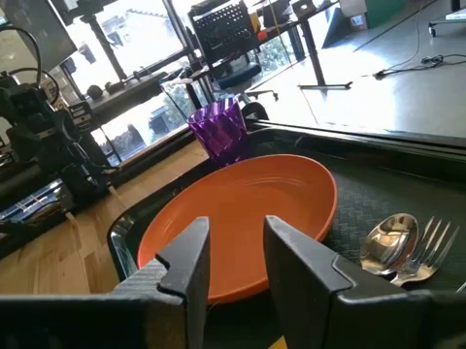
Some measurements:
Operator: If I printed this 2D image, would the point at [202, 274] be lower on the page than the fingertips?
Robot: yep
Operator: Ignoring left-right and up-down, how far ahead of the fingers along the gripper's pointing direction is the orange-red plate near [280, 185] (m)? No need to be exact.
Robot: 0.30 m
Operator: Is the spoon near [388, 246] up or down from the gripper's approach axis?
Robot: down
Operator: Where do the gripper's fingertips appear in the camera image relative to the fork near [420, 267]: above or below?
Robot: above
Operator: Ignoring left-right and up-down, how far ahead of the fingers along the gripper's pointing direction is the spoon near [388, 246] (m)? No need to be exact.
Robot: 0.13 m
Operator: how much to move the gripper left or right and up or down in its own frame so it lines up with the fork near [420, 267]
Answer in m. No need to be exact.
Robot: right: 0.16 m, down: 0.10 m
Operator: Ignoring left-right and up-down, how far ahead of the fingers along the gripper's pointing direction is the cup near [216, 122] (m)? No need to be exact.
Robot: 0.40 m
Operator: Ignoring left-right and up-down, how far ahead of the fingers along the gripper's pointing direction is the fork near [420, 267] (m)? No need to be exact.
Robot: 0.12 m
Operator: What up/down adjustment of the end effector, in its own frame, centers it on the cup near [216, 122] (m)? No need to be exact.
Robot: down: 0.04 m
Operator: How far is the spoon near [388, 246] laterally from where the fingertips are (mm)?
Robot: right: 141 mm
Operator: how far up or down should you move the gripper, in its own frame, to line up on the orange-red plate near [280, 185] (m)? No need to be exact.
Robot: down: 0.11 m
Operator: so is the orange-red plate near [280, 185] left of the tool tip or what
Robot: nope
